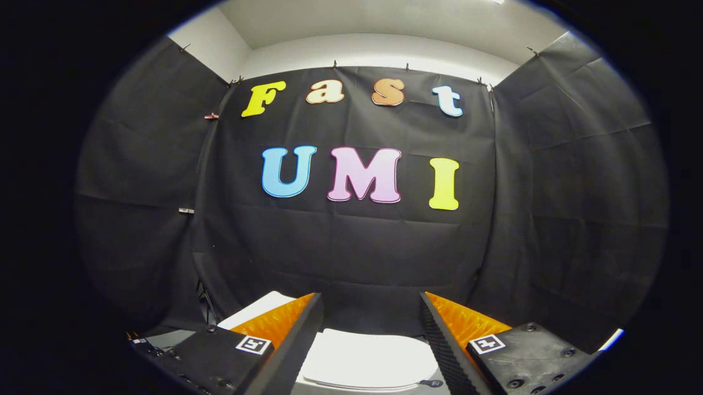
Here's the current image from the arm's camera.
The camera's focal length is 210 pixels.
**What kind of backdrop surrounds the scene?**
Black cloth hung like curtains

**how far away is point x=480, y=280 from the camera in this shot**
944 mm.

**How much distance separates the camera from point x=502, y=132?**
994 mm.

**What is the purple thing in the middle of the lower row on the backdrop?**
It is a cut-out letter M.

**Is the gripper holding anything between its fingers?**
No, the fingers are open and nothing is held between them.

